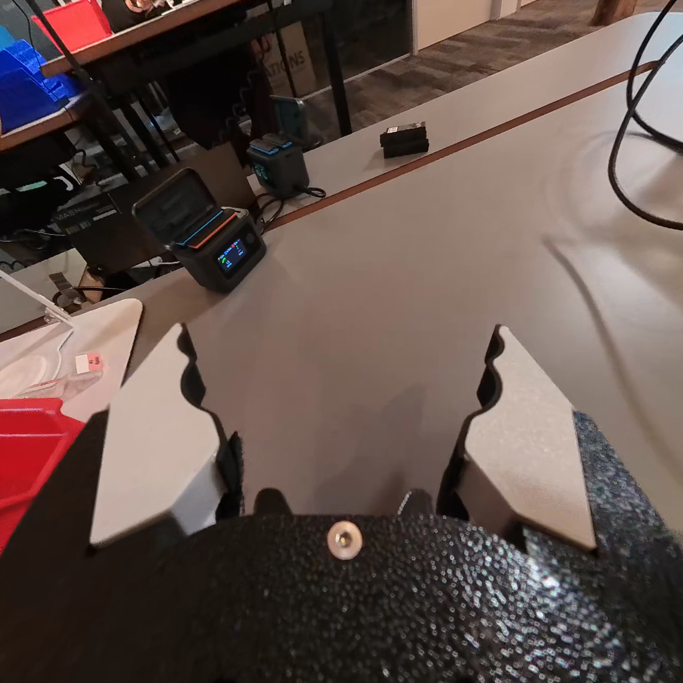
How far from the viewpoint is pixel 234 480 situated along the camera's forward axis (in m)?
0.178

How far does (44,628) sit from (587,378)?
229 millimetres

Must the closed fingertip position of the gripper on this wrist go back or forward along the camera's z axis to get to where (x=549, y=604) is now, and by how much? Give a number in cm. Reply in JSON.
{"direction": "back", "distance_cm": 10.9}

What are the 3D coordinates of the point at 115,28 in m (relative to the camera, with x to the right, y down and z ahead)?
(-1.090, -1.507, 1.380)

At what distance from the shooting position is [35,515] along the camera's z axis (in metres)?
0.056

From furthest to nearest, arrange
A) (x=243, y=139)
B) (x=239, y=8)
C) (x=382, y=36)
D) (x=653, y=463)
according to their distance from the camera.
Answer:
(x=382, y=36)
(x=243, y=139)
(x=239, y=8)
(x=653, y=463)

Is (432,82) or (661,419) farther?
(432,82)

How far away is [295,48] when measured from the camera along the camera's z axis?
2.864 m

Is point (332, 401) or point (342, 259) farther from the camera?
point (342, 259)

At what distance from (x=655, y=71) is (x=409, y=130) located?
0.776 feet

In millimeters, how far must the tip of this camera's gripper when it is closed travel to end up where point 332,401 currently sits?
73

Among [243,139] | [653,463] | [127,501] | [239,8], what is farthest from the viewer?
[243,139]

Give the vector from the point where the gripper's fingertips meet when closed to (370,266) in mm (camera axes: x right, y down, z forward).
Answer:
(27, -55, 117)

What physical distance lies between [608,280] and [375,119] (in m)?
2.756

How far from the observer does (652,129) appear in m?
0.278

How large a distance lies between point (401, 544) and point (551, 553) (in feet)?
0.092

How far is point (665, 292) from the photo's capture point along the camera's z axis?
7.41 inches

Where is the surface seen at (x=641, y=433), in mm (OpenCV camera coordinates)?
(155, 48, 148)

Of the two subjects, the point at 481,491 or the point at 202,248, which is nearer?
the point at 481,491

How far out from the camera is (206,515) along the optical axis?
67mm

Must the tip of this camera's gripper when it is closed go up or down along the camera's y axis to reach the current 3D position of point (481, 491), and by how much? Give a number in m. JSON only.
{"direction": "down", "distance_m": 0.049}

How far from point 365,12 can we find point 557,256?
4025 millimetres

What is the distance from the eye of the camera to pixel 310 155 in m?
0.444

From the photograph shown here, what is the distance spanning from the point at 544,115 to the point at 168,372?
0.494 meters

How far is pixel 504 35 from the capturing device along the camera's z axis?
2741 millimetres

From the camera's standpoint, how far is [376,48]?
9.796ft

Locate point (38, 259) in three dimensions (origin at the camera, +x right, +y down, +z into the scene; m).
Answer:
(-2.025, -0.550, 1.915)
